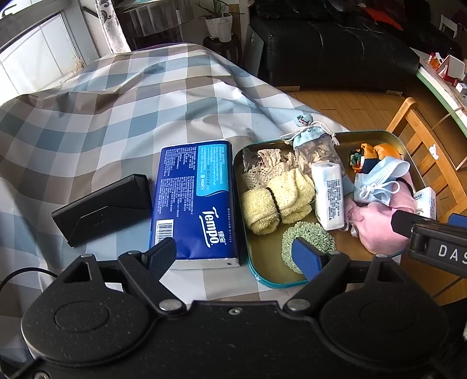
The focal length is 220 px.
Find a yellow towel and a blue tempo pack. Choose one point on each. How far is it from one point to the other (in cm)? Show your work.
Yellow towel: at (279, 200), depth ~ 24.1 cm
Blue tempo pack: at (195, 201), depth ~ 23.6 cm
Offset across the image ~ 9.3 cm
Depth offset = 24.1 - 23.6 = 0.5 cm
Distance = sqrt(offset across the image**2 + depth offset**2) = sqrt(9.3**2 + 0.5**2) = 9.3 cm
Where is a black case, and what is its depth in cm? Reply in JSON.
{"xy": [102, 207], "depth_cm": 26.3}
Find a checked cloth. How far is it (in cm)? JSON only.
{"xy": [111, 117], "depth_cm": 42.3}
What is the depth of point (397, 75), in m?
0.876
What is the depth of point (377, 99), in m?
1.004
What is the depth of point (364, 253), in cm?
24.4
